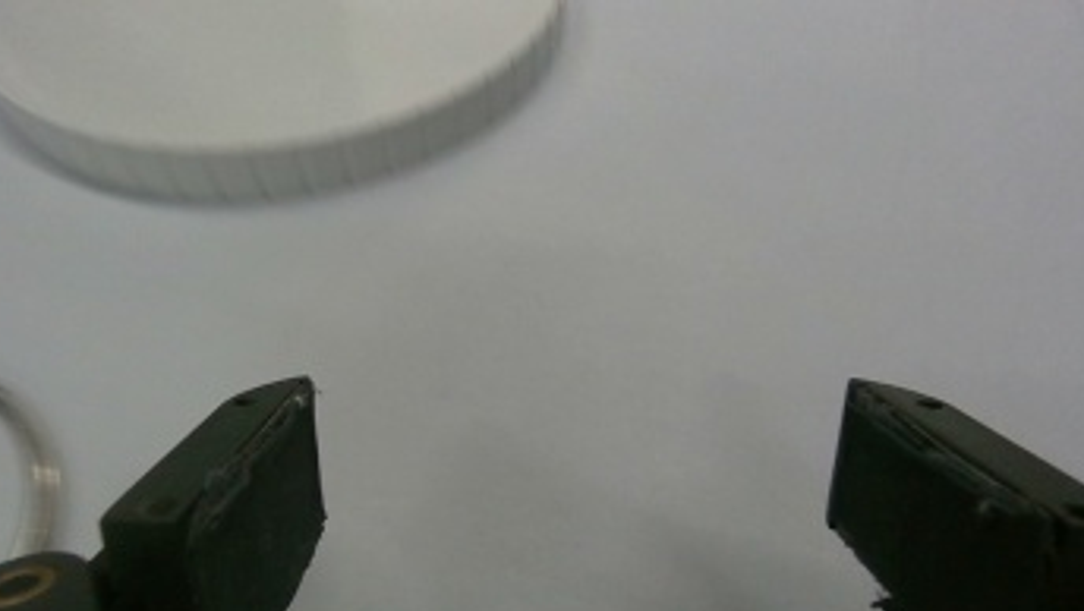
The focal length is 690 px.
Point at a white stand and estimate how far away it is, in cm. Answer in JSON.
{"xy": [184, 99], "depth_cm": 16.5}
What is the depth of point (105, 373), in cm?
14.0
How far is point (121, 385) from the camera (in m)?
0.139
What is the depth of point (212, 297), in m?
0.151
